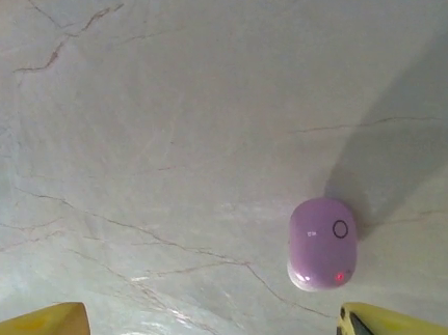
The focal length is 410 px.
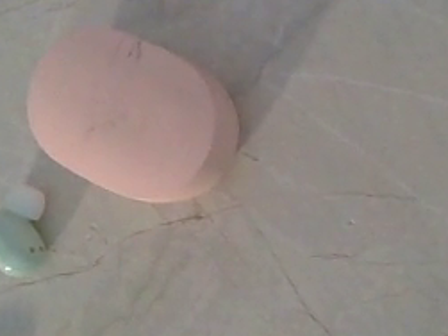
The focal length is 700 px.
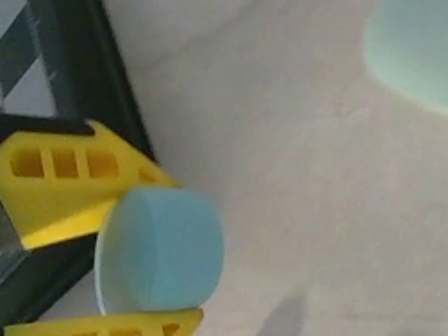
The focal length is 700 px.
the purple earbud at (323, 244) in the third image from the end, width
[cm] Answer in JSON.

{"answer_cm": 1.6}

